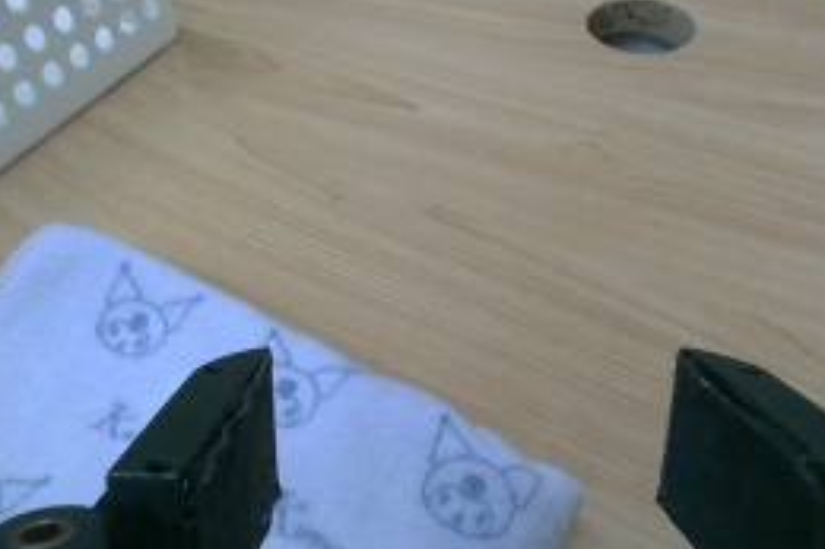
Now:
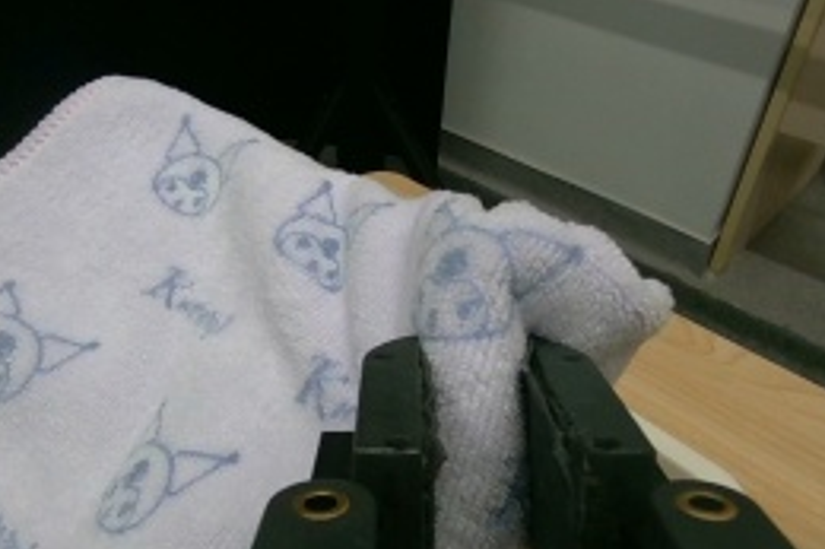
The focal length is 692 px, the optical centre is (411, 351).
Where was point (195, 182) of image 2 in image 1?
moved
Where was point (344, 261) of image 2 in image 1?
moved
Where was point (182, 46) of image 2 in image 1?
out of view
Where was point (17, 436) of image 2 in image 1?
out of view
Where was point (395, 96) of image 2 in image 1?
out of view
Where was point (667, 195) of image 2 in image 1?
out of view
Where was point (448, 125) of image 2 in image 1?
out of view
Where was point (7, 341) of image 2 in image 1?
moved
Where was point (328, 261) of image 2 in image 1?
moved
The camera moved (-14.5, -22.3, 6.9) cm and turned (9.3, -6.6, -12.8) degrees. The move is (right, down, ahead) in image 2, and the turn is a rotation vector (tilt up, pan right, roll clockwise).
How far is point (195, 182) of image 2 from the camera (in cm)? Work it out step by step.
Match in image 1: it moved, so can't triangulate
Estimated depth ≈ 16.2 cm
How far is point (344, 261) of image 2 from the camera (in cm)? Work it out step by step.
Match in image 1: it moved, so can't triangulate
Estimated depth ≈ 13.2 cm
